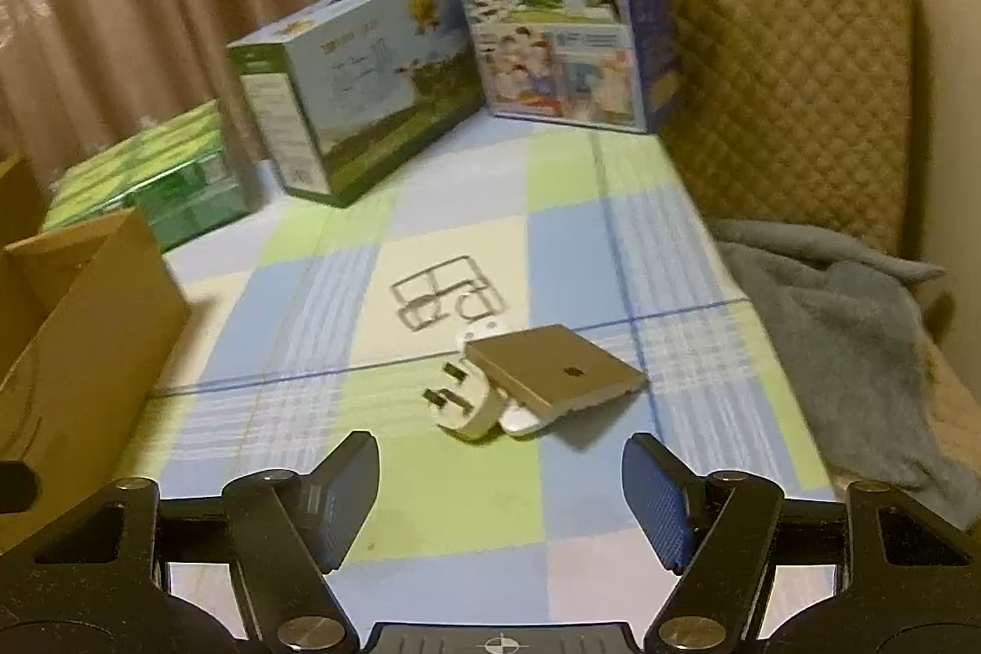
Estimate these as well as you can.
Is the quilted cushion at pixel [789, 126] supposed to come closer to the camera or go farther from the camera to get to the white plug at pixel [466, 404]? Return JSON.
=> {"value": "closer"}
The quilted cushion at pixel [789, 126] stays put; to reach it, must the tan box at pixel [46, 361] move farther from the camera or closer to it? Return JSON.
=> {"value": "farther"}
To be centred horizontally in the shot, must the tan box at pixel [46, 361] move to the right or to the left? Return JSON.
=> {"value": "right"}
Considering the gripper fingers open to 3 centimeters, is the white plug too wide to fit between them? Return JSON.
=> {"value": true}
